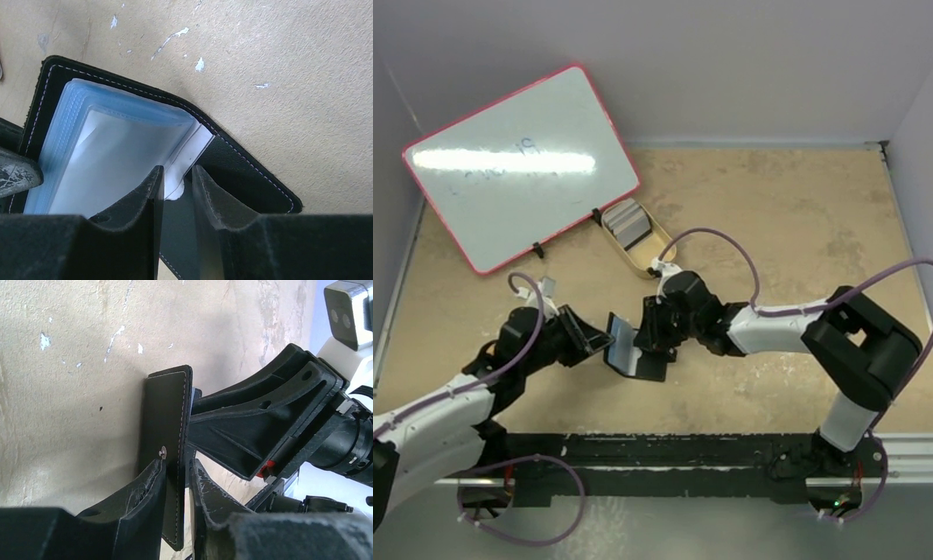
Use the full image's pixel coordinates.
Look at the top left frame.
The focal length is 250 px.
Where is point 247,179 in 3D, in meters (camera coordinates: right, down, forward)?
(0.034, 0.022, 0.139)

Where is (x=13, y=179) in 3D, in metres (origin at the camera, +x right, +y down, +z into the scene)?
(-0.084, 0.019, 0.119)

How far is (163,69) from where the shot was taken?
0.510 feet

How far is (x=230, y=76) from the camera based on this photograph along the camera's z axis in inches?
5.32

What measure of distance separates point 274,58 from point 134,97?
7.2 cm

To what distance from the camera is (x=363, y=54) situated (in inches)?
4.14

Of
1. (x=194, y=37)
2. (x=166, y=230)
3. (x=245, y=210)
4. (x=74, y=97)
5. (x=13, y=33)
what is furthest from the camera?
(x=13, y=33)

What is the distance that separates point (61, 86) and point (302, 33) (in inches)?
4.46

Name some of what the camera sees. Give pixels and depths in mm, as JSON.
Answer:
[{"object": "pale white plastic card", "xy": [192, 148], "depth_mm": 151}]

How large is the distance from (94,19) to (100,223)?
157 millimetres

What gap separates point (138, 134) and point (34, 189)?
63mm

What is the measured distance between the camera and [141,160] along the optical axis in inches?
5.81

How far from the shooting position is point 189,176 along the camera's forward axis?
0.512 ft

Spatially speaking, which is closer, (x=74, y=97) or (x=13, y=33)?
(x=74, y=97)

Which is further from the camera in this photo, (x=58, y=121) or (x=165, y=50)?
(x=165, y=50)

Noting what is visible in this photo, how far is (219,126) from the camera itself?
14.4cm

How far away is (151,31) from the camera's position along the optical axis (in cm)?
15.4

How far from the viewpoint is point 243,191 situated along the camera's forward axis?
0.142 m
